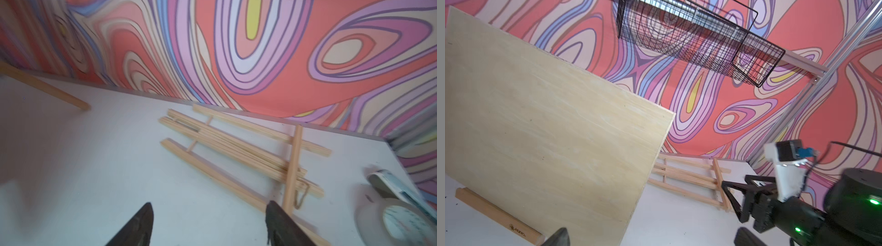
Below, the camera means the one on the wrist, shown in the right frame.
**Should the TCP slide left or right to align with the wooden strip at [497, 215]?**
Left.

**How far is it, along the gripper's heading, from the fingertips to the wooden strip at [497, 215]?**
Approx. 7 inches.

